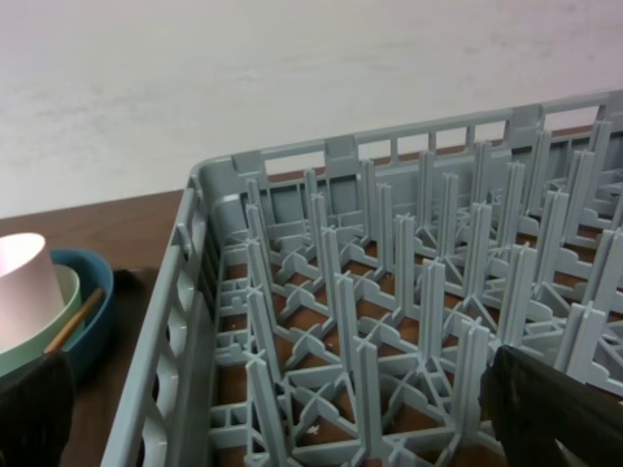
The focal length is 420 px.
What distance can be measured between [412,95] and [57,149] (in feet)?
1.648

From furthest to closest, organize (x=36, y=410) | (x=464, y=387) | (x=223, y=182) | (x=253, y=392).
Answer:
(x=223, y=182) → (x=464, y=387) → (x=253, y=392) → (x=36, y=410)

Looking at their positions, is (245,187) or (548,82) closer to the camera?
(245,187)

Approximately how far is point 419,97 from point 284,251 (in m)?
0.319

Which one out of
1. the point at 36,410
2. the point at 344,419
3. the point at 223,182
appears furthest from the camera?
the point at 223,182

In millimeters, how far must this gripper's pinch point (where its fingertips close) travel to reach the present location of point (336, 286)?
160

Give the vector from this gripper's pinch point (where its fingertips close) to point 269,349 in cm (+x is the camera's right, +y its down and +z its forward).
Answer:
(-1.8, 3.9, 17.0)

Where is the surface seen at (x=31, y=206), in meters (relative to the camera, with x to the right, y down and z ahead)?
(-0.428, -0.041, 0.604)

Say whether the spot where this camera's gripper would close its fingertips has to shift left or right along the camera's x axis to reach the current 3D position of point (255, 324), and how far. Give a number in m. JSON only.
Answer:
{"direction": "left", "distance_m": 0.025}

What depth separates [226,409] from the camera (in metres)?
0.267

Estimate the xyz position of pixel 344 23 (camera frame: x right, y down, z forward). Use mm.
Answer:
(41, -264, 533)

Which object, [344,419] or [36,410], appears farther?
[344,419]

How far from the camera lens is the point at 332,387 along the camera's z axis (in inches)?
10.81

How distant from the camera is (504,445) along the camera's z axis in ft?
0.297

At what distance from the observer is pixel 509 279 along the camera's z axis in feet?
0.879

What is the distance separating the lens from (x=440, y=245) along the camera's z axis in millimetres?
393

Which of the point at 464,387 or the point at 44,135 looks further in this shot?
the point at 44,135

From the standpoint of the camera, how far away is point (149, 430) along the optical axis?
0.625 ft

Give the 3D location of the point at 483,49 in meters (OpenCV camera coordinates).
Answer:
(0.223, -0.240, 0.568)

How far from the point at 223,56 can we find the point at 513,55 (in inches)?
14.95

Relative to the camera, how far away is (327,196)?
17.47 inches

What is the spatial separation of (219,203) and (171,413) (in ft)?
0.826

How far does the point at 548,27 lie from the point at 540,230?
0.379m

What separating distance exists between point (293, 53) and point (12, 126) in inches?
15.75

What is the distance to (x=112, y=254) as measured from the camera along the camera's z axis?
47.8cm

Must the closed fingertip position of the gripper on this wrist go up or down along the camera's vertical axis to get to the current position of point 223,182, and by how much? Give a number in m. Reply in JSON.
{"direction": "up", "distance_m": 0.087}

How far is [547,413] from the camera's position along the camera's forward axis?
78 mm
